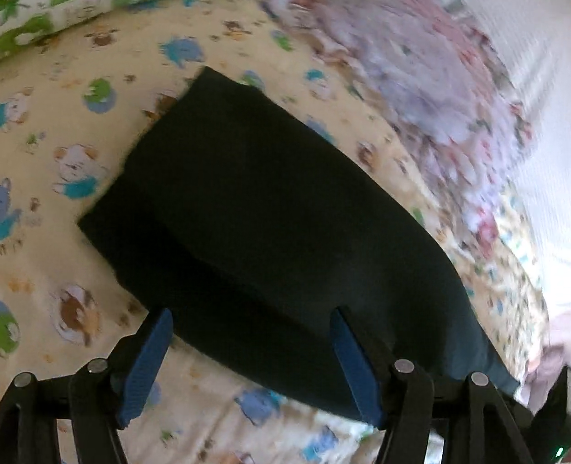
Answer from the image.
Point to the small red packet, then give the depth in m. This photo doesn't show any small red packet.
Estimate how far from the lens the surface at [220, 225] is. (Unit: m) 0.145 metres
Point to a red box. I don't see a red box.
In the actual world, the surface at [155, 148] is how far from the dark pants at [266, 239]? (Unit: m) 0.080 metres
